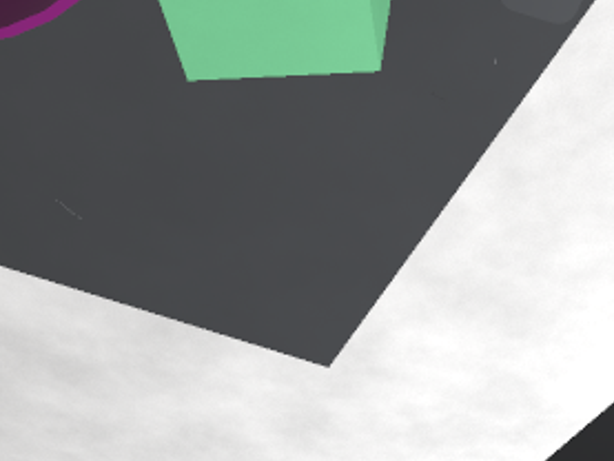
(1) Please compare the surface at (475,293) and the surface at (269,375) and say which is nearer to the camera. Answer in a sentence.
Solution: Of the surface at (475,293) and the surface at (269,375), the shallower in depth is the surface at (475,293).
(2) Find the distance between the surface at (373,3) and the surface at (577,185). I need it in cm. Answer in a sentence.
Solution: The estimated distance from the surface at (577,185) to the surface at (373,3) is 14.3 centimetres.
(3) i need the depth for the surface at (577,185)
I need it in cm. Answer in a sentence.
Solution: Relative to the camera, the surface at (577,185) sits at a depth of 29.5 centimetres.
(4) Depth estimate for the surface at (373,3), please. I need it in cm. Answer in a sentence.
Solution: The surface at (373,3) has a depth from the camera of 20.2 centimetres.
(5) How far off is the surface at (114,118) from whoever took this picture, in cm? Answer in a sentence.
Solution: The picture puts the surface at (114,118) at a depth of 30.9 centimetres.
